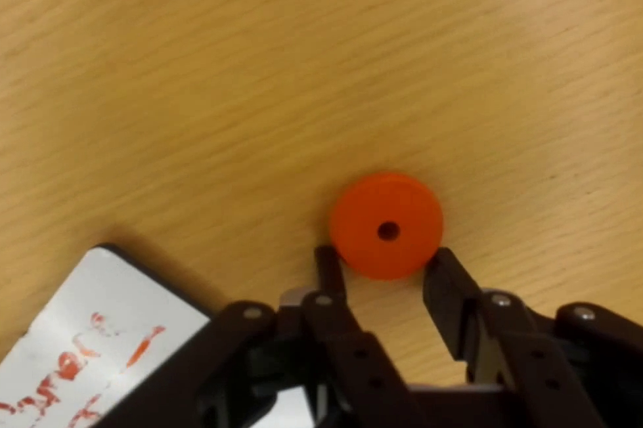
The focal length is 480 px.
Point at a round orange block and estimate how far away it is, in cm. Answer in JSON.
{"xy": [387, 215], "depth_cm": 15.8}
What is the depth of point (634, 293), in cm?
18.4
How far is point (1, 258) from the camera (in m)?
0.165
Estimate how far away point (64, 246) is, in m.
0.165
